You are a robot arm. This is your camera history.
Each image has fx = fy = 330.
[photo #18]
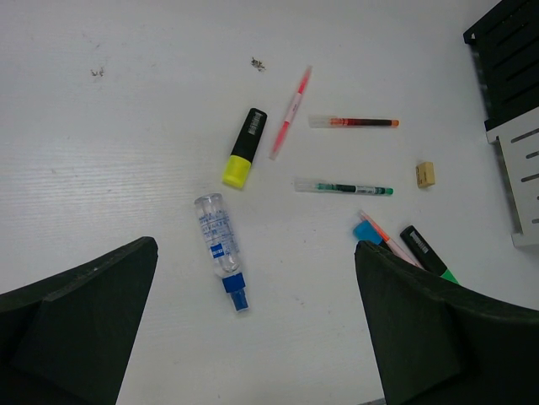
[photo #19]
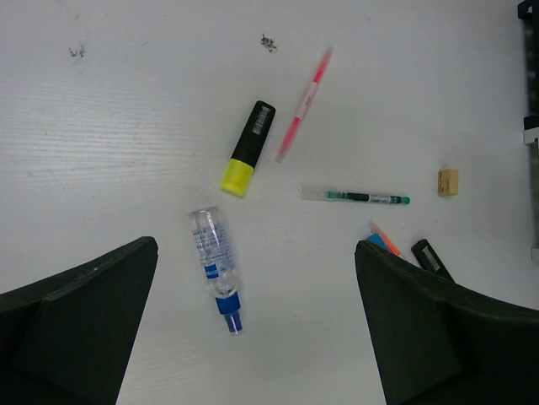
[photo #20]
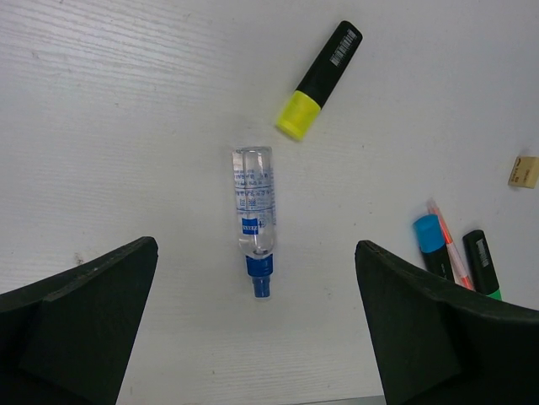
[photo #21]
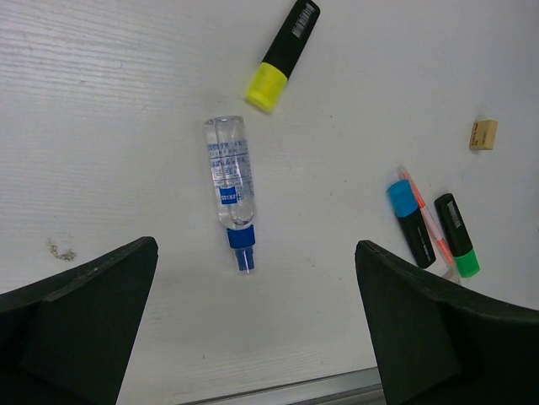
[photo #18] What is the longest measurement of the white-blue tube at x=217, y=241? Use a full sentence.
The estimated length of the white-blue tube at x=217, y=241 is 12.9cm.
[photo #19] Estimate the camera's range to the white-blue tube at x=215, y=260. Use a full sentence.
The camera sees the white-blue tube at x=215, y=260 at a depth of 31.7cm.
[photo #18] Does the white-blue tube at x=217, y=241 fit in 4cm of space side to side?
Yes.
